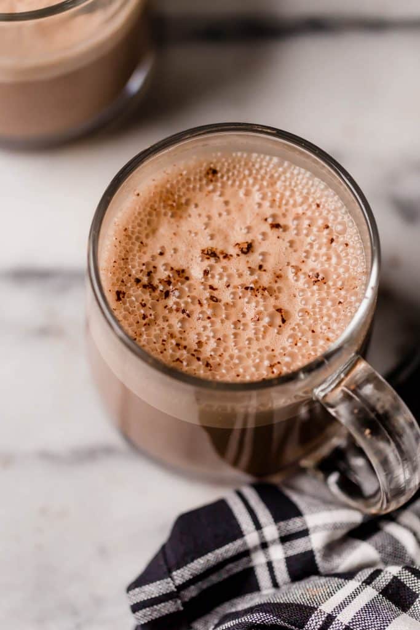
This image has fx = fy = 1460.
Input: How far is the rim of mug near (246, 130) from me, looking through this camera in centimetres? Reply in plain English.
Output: Somewhere near 44.0 centimetres.
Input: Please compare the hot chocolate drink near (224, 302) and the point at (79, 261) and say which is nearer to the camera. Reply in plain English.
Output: Going with the hot chocolate drink near (224, 302).
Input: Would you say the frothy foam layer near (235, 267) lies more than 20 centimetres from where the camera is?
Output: yep
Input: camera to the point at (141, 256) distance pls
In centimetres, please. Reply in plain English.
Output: Estimated at 44.2 centimetres.
